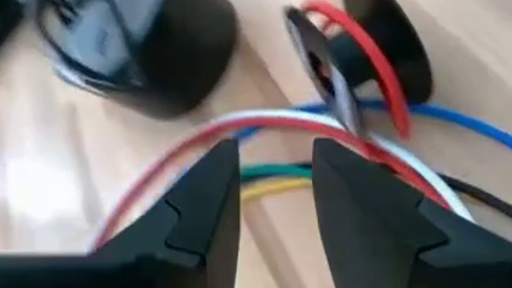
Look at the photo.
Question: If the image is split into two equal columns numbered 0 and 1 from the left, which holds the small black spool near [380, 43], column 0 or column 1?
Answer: column 1

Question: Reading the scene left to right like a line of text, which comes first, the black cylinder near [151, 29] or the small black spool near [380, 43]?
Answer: the black cylinder

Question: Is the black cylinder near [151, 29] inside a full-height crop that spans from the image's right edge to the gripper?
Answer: no

